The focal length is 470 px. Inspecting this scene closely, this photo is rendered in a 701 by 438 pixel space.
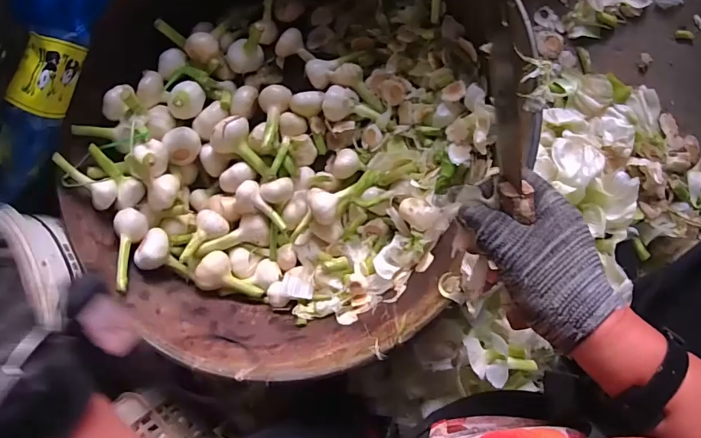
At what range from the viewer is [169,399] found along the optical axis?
72.2cm

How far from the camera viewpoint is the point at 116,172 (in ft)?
2.027

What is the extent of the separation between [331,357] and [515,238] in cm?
30.5

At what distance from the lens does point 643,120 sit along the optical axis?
0.602 meters

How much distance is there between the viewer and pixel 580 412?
0.282 m

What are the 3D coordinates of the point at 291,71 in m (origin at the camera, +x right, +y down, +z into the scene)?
(-0.096, -0.233, 0.715)

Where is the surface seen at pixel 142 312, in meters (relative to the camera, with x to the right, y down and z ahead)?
(-0.280, 0.116, 0.577)

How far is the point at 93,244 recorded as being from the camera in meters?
0.579

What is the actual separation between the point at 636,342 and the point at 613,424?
5.9cm

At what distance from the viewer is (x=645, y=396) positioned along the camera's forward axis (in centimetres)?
24.2

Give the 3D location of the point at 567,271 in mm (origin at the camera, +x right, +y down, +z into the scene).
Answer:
(131, 30, 262)

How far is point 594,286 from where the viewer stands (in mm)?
260

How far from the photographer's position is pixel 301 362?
51.7 centimetres

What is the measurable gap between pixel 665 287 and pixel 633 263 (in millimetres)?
273

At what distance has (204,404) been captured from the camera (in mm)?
738
